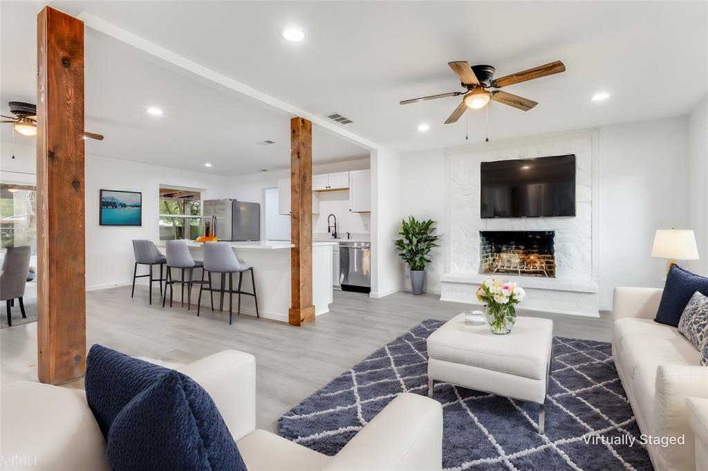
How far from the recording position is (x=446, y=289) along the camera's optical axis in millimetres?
5570

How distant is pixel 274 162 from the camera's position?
7273 millimetres

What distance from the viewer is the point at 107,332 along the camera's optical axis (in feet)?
12.4

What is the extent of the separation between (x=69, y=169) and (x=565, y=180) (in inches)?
223

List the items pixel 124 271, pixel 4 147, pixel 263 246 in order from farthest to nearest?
1. pixel 124 271
2. pixel 4 147
3. pixel 263 246

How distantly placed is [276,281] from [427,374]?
2452mm

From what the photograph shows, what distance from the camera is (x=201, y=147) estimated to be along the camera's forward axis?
595cm

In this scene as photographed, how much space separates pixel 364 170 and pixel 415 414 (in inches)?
227

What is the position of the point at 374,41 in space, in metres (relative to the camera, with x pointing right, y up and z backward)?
(0.16, 1.48, -2.66)

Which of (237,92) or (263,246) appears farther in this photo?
(263,246)

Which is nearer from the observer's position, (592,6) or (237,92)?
(592,6)

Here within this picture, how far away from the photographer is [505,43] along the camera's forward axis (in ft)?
8.88

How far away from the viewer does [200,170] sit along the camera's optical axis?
8.09 meters

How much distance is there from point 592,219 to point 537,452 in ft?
13.8

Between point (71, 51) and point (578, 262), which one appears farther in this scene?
point (578, 262)

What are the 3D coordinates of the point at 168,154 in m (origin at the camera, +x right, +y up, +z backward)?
(-3.43, 1.50, -6.45)

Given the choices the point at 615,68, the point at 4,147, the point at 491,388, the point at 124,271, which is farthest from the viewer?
the point at 124,271

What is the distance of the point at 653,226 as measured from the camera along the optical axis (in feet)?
15.0

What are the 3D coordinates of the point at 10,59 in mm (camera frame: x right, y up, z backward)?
(-2827, 1455, -2875)

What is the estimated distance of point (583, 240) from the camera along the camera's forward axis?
500cm

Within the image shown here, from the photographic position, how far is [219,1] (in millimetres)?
2203

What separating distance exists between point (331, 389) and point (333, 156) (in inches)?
199

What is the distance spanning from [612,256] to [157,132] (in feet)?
21.9
